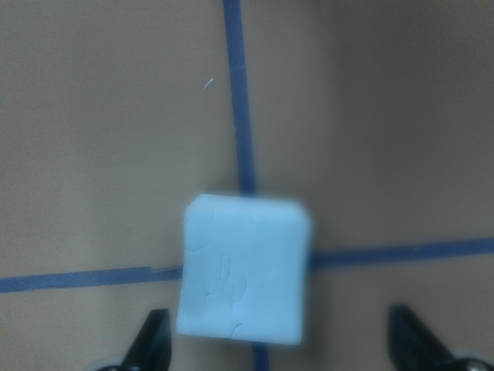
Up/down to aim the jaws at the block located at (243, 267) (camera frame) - up
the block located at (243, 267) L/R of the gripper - left
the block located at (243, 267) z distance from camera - 15 centimetres
